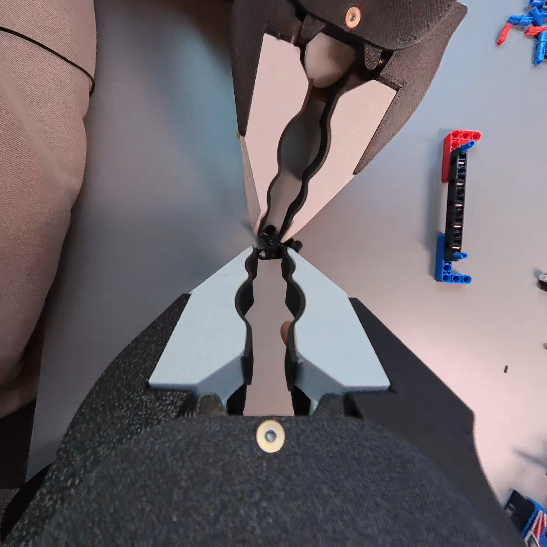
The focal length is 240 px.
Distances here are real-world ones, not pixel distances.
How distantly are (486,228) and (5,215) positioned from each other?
0.336m

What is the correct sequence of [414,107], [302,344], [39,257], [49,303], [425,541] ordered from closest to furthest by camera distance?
[425,541]
[302,344]
[414,107]
[39,257]
[49,303]

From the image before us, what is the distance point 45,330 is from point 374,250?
0.891ft

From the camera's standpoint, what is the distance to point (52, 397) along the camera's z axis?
7.34 inches

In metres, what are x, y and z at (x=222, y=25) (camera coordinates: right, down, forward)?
(-0.041, -0.201, 0.189)

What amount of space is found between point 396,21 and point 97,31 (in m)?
0.233

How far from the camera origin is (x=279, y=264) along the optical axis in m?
0.190

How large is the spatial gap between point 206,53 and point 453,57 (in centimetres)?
20.1

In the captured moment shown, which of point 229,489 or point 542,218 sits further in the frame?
point 542,218

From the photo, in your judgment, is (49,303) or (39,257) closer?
(39,257)

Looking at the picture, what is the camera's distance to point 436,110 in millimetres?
191

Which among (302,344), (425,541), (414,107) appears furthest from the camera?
(414,107)

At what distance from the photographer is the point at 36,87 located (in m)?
0.144

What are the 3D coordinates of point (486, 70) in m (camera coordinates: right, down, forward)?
(0.174, -0.165, 0.191)

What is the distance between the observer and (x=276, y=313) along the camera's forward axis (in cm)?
19.0

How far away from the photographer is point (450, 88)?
19.1 centimetres

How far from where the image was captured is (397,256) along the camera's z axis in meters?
0.190

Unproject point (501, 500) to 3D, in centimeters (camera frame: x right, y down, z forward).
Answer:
(18.2, 18.1, 19.0)

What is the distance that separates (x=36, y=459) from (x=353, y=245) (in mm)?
303

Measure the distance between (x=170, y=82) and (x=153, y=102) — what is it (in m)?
0.021

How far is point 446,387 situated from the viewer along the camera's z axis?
64 millimetres

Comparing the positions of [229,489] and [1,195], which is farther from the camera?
[1,195]

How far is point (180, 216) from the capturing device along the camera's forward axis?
0.620 ft
